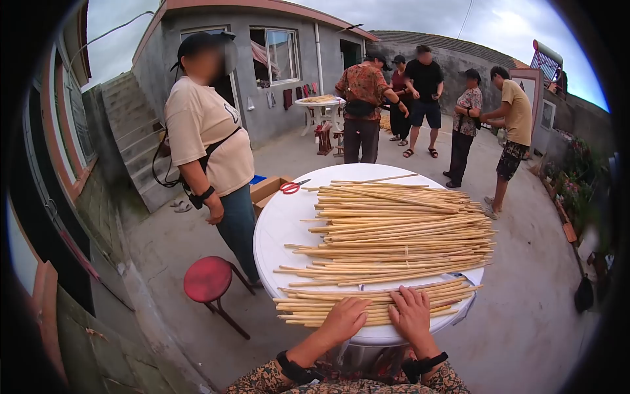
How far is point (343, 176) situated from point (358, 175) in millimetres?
78

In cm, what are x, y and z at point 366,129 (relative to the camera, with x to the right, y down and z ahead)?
(47.3, -68.9, 173.2)

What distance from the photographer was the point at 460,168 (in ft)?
6.61

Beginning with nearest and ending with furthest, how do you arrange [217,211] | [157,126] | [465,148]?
[217,211] < [465,148] < [157,126]

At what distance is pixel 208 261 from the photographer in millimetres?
891

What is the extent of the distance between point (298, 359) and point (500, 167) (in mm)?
2360

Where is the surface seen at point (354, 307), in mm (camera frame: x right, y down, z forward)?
(84, 215, 381)

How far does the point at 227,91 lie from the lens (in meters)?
2.50

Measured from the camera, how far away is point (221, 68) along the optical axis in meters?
2.15

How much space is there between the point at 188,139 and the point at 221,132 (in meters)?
0.15

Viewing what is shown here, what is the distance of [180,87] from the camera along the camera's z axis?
1.742 ft

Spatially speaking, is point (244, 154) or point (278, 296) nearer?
point (278, 296)

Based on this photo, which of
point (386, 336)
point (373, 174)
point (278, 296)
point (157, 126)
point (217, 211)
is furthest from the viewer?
point (157, 126)

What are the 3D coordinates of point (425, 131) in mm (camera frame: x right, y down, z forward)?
(1777, -1179, 2745)

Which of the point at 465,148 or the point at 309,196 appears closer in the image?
the point at 309,196

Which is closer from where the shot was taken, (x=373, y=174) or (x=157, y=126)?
(x=373, y=174)

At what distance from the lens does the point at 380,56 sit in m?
1.38

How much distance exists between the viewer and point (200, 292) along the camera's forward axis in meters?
0.77

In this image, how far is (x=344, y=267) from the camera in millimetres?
554

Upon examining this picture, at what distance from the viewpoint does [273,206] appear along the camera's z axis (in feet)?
2.74

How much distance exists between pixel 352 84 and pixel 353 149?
674 mm

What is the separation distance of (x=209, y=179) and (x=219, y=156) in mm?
106

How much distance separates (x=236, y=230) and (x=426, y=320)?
898mm
